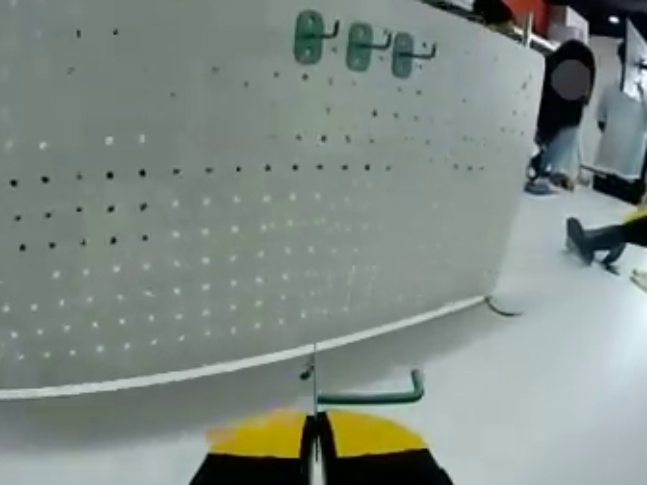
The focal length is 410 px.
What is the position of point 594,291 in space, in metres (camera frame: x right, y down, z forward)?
(0.519, 0.100, 0.653)

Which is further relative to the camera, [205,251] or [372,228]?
[372,228]

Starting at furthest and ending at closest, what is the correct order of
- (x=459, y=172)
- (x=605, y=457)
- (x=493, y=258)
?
(x=493, y=258) → (x=459, y=172) → (x=605, y=457)

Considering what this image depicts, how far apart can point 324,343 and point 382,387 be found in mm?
87

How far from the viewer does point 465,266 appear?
535mm

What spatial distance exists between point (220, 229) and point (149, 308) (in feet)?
0.31

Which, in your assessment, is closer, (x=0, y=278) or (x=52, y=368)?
(x=0, y=278)

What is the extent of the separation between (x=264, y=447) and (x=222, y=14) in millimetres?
286

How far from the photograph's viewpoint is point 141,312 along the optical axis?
325mm

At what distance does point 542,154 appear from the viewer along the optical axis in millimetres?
1870

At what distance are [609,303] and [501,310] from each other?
267 millimetres

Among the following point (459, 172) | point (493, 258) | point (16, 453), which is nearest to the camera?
point (16, 453)

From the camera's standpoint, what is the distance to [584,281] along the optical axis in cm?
68.7

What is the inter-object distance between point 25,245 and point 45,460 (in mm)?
177

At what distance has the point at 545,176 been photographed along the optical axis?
181.6 cm

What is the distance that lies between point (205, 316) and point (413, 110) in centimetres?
28.3

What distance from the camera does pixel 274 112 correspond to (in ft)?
1.04

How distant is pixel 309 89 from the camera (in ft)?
1.06

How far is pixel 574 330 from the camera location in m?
0.52

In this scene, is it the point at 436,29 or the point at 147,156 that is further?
the point at 436,29

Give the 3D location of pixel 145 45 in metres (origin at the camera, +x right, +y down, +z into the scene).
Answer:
(-0.126, -0.139, 0.244)

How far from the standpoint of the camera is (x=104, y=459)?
0.26m

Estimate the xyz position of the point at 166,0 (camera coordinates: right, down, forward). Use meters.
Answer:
(-0.111, -0.171, 0.237)
